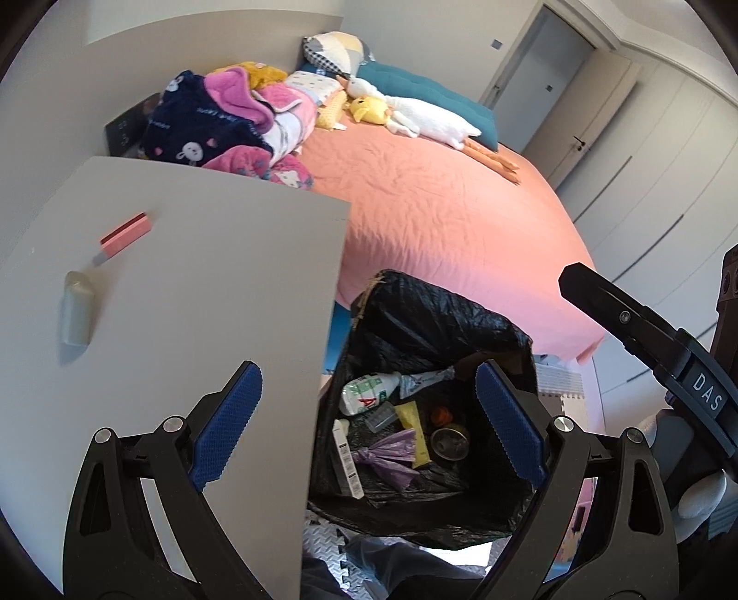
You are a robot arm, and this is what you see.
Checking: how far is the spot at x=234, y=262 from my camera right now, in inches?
It's 10.6 in away.
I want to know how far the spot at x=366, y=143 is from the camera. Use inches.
Roughly 42.1 in.
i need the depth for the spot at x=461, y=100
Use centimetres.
It's about 156.0 cm away.
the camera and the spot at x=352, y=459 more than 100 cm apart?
No.
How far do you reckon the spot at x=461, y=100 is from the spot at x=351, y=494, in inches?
It's about 84.2 in.
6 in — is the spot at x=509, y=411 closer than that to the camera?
Yes.
